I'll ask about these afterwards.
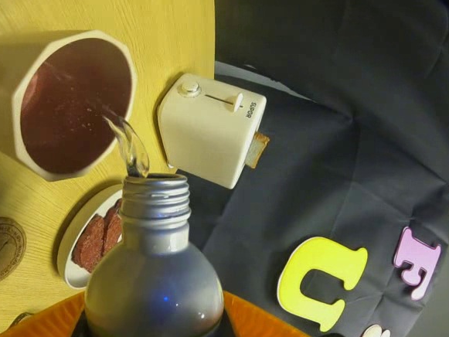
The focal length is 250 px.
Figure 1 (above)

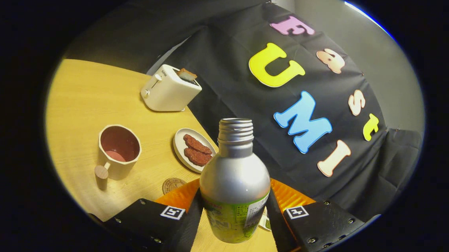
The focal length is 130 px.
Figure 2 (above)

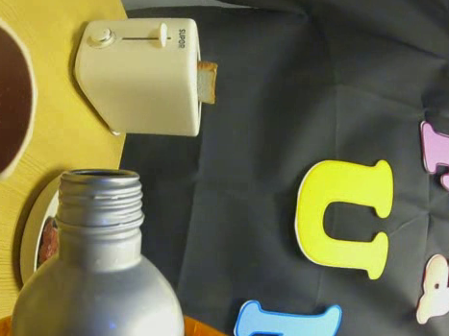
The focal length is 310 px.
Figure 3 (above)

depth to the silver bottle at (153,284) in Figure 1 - 8.0 cm
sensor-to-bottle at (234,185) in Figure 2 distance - 8.4 cm
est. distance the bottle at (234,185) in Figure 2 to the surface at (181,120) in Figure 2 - 54.3 cm
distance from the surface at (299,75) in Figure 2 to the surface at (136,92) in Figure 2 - 89.7 cm
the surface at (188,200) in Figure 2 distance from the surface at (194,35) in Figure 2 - 117.6 cm
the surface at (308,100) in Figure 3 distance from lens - 86.3 cm
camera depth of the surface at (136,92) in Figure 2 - 44.6 cm
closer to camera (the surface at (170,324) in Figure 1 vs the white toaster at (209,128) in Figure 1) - the surface at (170,324) in Figure 1
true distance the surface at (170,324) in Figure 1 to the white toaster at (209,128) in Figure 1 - 32.4 cm
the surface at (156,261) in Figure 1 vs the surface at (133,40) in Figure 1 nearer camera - the surface at (156,261) in Figure 1
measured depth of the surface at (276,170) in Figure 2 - 72.7 cm
